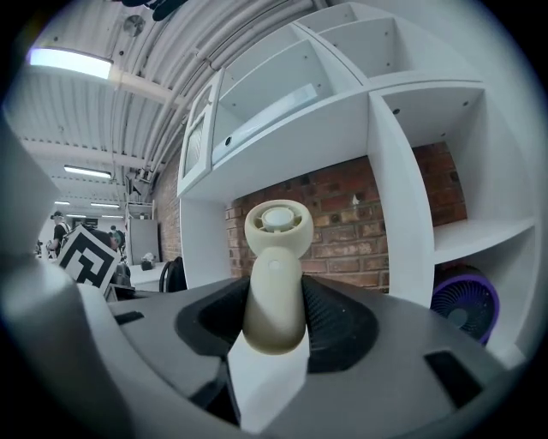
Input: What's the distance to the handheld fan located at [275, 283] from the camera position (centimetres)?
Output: roughly 8.7 cm
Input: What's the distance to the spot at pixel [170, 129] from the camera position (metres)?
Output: roughly 1.284 m
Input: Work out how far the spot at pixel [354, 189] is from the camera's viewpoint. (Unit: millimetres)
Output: roughly 421 mm
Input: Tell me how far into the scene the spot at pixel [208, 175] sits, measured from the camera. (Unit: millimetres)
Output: roughly 375 mm
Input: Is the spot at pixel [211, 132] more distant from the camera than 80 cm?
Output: no
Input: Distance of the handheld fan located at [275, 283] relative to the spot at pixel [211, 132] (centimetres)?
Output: roughly 47.9 cm
